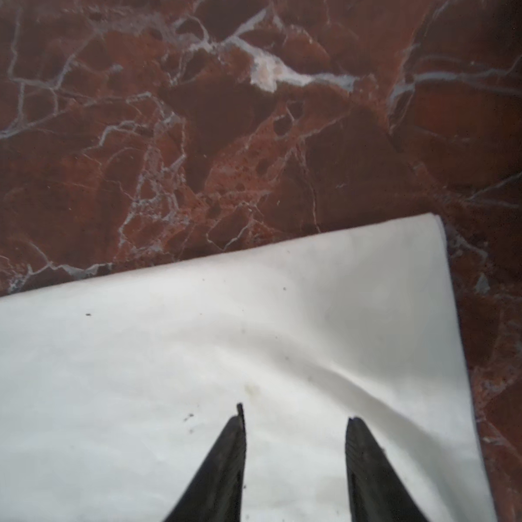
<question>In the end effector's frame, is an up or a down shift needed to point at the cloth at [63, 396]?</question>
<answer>Down.</answer>
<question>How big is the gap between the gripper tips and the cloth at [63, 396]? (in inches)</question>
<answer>6.1 inches.</answer>
